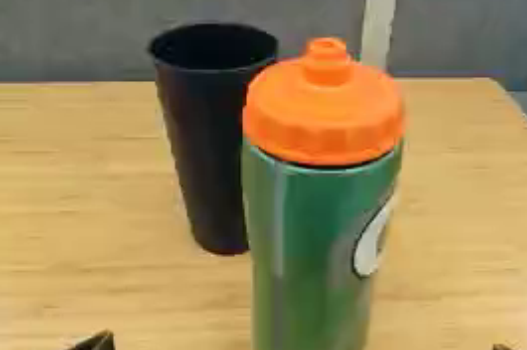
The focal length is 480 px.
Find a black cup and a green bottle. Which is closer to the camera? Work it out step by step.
Black cup: pixel (239, 50), depth ≈ 33.9 cm
Green bottle: pixel (319, 114), depth ≈ 17.6 cm
Comparison: 17.6 < 33.9
Closer: green bottle
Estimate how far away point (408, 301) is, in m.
0.371
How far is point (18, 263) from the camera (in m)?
0.387
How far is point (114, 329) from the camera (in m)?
0.343
